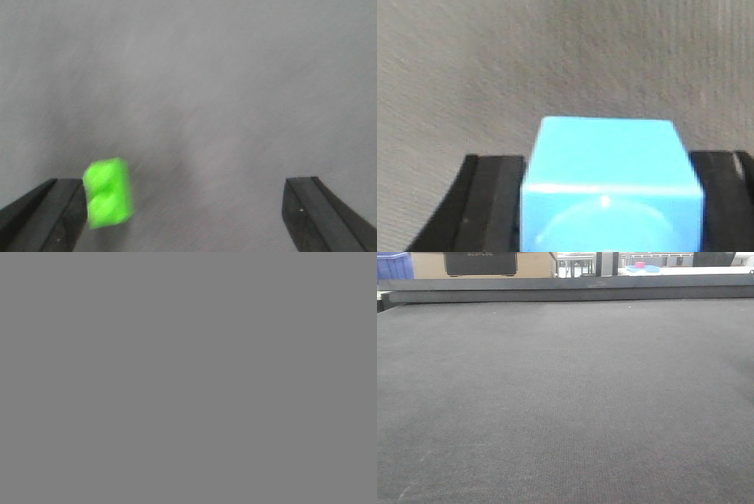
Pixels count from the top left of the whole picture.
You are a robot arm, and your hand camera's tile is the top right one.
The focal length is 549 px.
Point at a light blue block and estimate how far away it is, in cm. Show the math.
Location: (604, 158)
Opposite edges: (520, 223), (703, 223)
Size in pixels = 703 - 520 = 183 px
Actual size ≈ 3.0 cm
Depth = focal length * actual size / size in pixels = 549 * 3.0 / 183 = 9.0 cm
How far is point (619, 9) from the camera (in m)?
0.171
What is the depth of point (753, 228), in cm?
9.2
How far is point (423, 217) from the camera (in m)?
0.172
